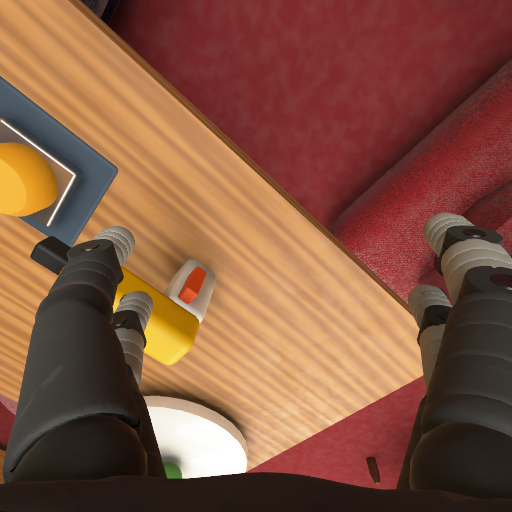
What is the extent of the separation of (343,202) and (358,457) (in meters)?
1.765

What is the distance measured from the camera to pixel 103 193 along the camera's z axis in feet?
1.125

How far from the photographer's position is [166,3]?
0.813m

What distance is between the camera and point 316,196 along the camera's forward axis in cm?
105.1

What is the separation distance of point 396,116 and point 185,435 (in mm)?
1068

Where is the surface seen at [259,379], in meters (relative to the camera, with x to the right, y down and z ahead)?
(0.006, 0.217, 0.485)

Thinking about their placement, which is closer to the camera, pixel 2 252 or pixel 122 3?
pixel 2 252

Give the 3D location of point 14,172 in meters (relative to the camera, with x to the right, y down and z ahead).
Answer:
(-0.244, -0.084, 0.279)

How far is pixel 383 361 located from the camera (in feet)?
1.472

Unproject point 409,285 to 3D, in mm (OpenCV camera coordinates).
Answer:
(538, 103, 968)

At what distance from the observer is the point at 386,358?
44.5 cm

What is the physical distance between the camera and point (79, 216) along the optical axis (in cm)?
35.7

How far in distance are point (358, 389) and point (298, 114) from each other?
837 millimetres

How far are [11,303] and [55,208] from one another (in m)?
0.219

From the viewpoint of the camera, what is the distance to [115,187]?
1.115 feet

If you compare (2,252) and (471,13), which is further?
(471,13)

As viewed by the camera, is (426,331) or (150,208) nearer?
(426,331)

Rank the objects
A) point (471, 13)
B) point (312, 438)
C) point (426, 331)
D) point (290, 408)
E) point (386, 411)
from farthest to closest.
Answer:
1. point (312, 438)
2. point (386, 411)
3. point (471, 13)
4. point (290, 408)
5. point (426, 331)

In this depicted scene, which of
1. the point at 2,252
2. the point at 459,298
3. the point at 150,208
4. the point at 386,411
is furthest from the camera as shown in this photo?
the point at 386,411

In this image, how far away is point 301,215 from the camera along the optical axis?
34.3cm

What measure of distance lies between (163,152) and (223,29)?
76.5 cm

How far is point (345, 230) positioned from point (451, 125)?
0.418 metres

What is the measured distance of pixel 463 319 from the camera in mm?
61
